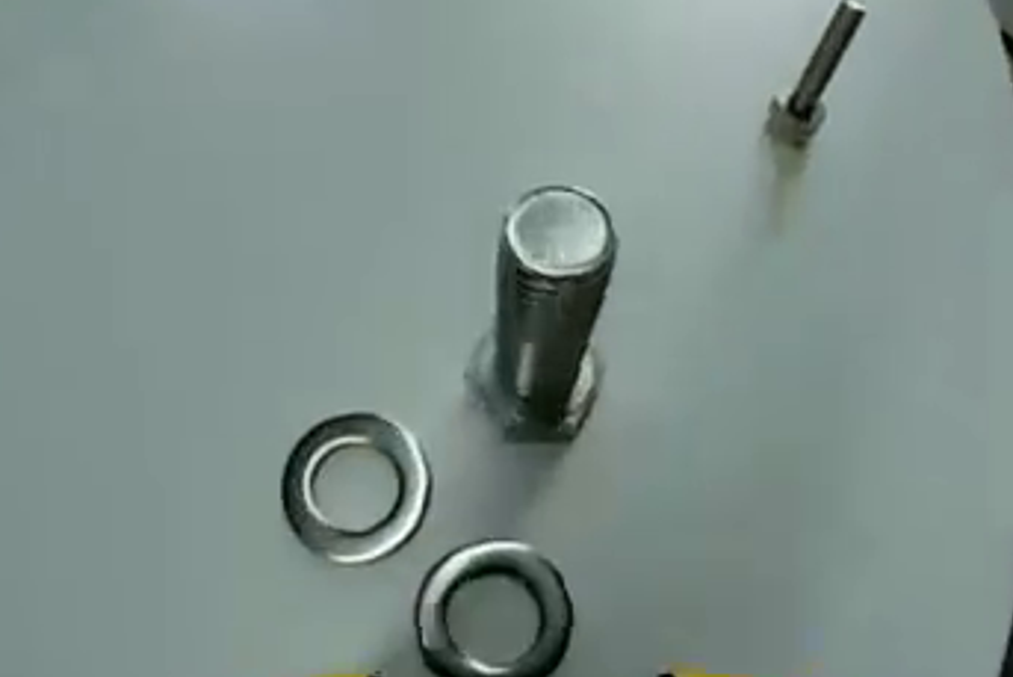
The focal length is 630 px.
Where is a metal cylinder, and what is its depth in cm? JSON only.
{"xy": [559, 243], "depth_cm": 9.6}
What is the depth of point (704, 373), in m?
0.163
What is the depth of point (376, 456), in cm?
15.3
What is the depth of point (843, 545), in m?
0.148
